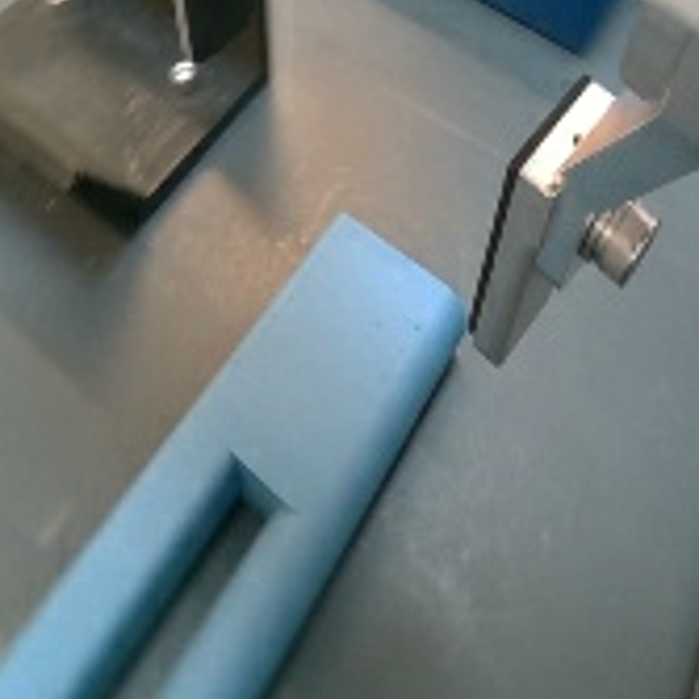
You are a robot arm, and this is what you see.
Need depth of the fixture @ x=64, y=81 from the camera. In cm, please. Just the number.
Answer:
26.5
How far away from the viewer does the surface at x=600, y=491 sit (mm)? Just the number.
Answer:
205
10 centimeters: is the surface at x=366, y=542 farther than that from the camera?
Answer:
Yes
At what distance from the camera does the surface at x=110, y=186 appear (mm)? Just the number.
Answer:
219
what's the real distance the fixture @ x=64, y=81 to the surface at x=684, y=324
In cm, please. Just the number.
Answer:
25.3
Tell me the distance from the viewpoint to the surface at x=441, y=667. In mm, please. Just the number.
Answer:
181
